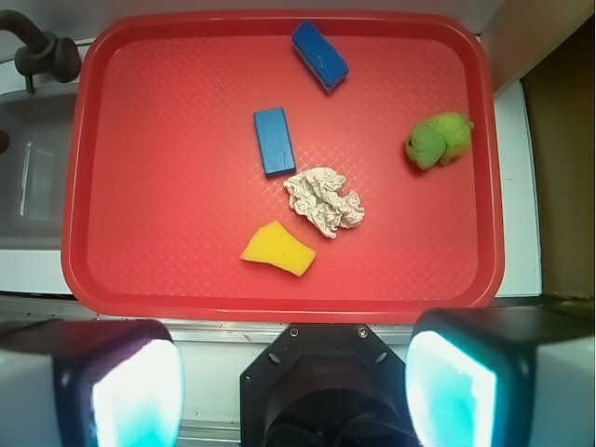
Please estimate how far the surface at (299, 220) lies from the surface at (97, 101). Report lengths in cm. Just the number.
22.7
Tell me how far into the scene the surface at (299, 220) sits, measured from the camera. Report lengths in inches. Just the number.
10.7
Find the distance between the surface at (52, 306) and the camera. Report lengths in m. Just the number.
0.281
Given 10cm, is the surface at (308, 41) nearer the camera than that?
Nope.
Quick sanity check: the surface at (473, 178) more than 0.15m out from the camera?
Yep.
